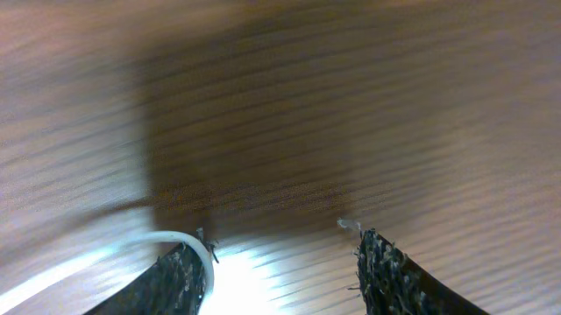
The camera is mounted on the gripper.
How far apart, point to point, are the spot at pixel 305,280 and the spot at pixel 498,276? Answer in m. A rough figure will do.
0.09 m
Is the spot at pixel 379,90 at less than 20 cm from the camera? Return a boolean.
true
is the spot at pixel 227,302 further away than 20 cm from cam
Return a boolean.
false
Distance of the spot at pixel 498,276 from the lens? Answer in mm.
126 mm, roughly.
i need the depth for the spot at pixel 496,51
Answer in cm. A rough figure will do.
10 cm or so.
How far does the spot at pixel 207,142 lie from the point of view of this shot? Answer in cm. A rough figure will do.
Looks like 9 cm.
